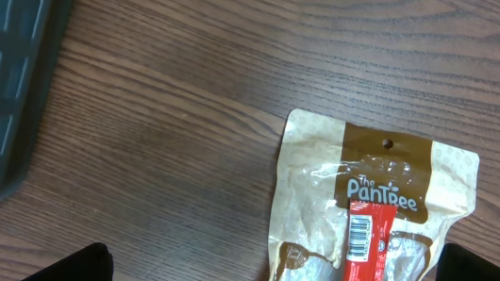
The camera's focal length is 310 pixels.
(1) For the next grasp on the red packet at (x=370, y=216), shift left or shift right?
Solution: right
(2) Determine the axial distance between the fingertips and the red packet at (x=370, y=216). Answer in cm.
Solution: about 10 cm
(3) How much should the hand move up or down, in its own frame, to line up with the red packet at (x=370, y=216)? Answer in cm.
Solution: 6 cm down
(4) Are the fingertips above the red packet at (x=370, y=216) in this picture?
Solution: no
